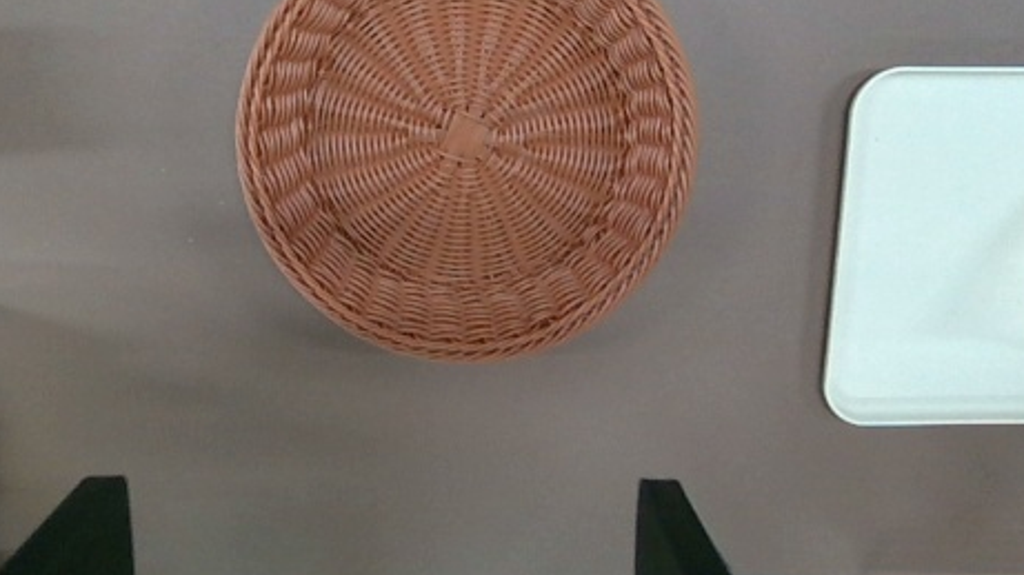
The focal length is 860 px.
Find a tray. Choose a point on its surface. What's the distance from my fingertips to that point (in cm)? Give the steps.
Where the fingertips would meet: pixel (390, 491), depth ≈ 16.3 cm
Tray: pixel (954, 158), depth ≈ 61.1 cm
Ahead = object depth - fingertip depth = 61.1 - 16.3 = 44.8 cm
Right of the fingertips ≈ 36.8 cm
Down from the fingertips ≈ -9.3 cm
Straight-line distance = √(ahead² + right² + down²) = √(44.8² + 36.8² + (-9.3)²) = 58.7 cm
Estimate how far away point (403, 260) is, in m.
0.611
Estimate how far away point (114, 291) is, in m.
0.628
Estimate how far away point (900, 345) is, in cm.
64.0
